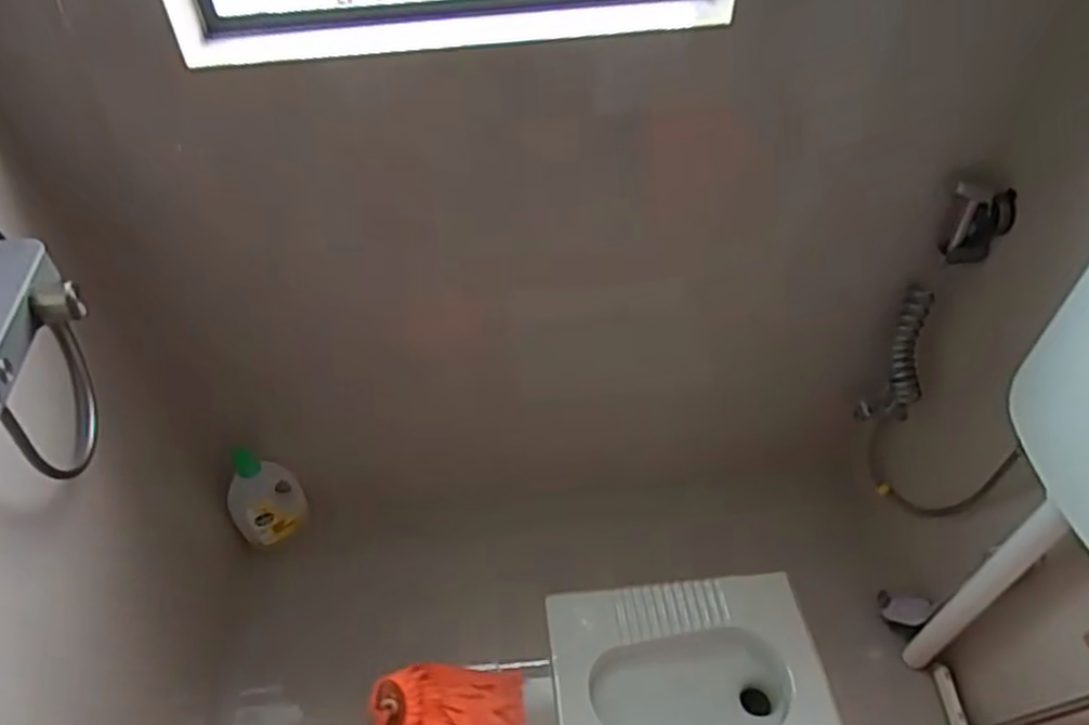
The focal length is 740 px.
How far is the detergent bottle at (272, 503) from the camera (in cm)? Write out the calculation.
Edges: (250, 450), (251, 545)
Real size ≈ 21.3 cm
Apparent size = √((251 - 250)² + (545 - 450)²) = 95 px
Depth = focal length × real size / apparent size = 740 × 21.3 / 95 = 165.9 cm
